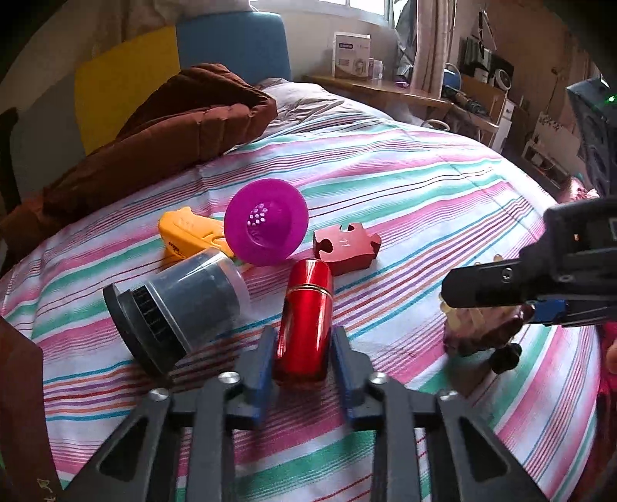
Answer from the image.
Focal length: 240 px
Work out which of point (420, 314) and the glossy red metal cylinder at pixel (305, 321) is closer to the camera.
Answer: the glossy red metal cylinder at pixel (305, 321)
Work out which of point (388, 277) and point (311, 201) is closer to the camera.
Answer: point (388, 277)
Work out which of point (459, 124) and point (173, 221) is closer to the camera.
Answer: point (173, 221)
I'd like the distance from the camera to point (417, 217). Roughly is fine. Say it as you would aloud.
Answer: twenty centimetres
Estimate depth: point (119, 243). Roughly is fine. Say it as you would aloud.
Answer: seventeen centimetres
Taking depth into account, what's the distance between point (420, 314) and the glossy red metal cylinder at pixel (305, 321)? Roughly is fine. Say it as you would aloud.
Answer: eight centimetres
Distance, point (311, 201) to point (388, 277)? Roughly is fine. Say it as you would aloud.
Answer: ten centimetres
